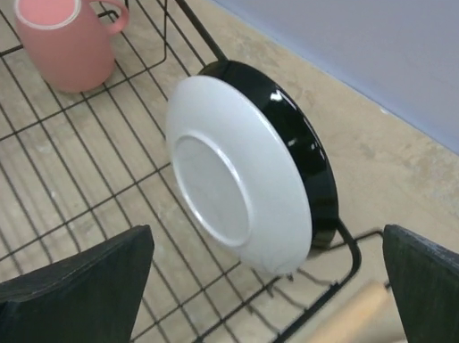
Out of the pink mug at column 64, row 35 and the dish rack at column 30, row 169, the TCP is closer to the pink mug.
